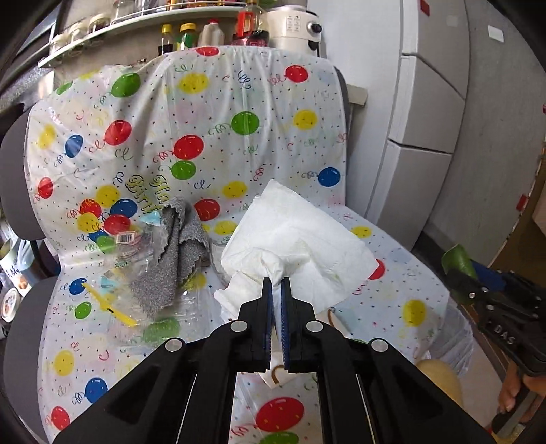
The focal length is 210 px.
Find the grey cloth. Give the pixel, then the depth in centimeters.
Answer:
(174, 252), 26.7 centimeters

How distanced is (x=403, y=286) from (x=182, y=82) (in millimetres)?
481

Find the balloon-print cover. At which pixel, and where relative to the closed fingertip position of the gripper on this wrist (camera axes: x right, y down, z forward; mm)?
(392, 307), offset (168, 72, 122)

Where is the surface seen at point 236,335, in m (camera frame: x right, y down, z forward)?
(-0.014, 0.038, 0.070)

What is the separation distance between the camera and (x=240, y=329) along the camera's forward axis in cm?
7.3

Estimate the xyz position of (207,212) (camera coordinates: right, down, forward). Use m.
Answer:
(-0.128, -0.037, 0.384)

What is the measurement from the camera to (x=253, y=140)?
0.347m

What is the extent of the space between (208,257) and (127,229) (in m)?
0.165

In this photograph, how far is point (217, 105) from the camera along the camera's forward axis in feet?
0.963

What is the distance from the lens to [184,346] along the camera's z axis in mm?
63

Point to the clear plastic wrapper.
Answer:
[136,259]

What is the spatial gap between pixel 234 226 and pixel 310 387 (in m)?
0.308

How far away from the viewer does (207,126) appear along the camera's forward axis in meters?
0.300

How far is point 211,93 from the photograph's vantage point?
28.1cm

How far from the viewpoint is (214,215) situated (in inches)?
15.49

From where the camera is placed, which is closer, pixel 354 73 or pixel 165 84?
pixel 165 84

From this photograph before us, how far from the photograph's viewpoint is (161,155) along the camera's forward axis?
0.943ft

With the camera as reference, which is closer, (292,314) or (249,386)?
(292,314)

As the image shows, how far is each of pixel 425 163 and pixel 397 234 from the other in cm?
31.6

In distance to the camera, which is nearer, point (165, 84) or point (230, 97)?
point (165, 84)
